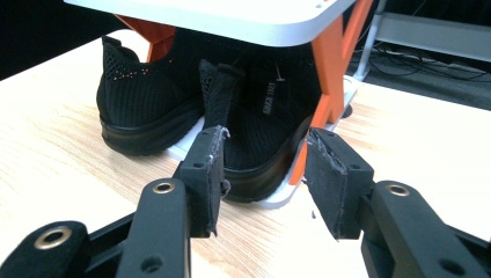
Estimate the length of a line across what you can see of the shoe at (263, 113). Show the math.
True span ≈ 12.2 cm
Edges: (252, 61), (280, 183)
Apparent span = sqrt((280 - 252)^2 + (183 - 61)^2) = 125 px
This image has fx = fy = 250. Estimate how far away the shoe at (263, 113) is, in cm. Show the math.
Distance from the camera = focal length * true span / apparent span = 250 * 12.2 / 125 = 24.4 cm
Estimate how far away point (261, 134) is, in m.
0.22
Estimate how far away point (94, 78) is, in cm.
44.1
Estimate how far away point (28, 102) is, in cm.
39.5
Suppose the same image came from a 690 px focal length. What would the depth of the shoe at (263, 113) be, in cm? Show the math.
Distance from the camera = focal length * true span / apparent span = 690 * 12.2 / 125 = 67.3 cm
